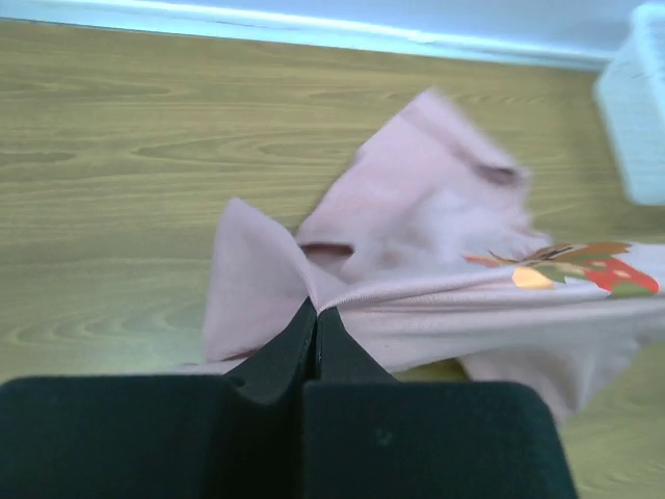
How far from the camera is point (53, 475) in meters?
0.029

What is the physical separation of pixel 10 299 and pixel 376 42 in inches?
18.80

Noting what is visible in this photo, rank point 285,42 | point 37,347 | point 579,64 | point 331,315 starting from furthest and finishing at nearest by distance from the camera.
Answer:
1. point 579,64
2. point 285,42
3. point 37,347
4. point 331,315

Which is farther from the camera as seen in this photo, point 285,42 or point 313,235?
point 285,42

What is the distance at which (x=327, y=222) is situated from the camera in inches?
16.12

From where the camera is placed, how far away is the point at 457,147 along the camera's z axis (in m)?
0.482

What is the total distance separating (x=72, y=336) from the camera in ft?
1.104

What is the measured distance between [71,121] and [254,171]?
178 mm

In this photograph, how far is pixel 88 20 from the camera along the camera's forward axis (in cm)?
41.9

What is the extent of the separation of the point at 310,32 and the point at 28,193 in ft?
1.138

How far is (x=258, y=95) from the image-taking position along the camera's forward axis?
0.443 meters

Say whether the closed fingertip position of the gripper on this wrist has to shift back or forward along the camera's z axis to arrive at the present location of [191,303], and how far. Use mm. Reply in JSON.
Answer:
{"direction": "forward", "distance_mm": 217}

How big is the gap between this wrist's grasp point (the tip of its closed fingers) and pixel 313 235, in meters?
0.254

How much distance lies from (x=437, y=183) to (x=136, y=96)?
13.08 inches

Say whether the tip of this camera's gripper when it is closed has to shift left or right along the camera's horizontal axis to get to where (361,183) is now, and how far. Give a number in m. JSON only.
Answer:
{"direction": "right", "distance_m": 0.033}

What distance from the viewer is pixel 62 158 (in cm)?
37.4

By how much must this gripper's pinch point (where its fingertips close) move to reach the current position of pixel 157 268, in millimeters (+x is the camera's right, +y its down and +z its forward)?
(-156, -4, 219)

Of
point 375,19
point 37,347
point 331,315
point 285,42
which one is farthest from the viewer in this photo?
point 375,19

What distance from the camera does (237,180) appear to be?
41.0 centimetres

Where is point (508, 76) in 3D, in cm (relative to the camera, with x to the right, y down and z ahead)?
(23.6, -24.4, 54.9)

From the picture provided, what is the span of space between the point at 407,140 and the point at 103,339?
37.1cm

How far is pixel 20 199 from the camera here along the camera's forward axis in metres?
0.356

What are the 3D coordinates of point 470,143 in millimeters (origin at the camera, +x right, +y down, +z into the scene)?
(161, -133, 484)

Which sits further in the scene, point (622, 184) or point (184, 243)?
point (622, 184)

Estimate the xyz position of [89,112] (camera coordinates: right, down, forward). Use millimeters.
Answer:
(-239, -139, 392)

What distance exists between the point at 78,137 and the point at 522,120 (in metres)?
0.517

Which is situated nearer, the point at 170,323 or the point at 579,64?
the point at 170,323
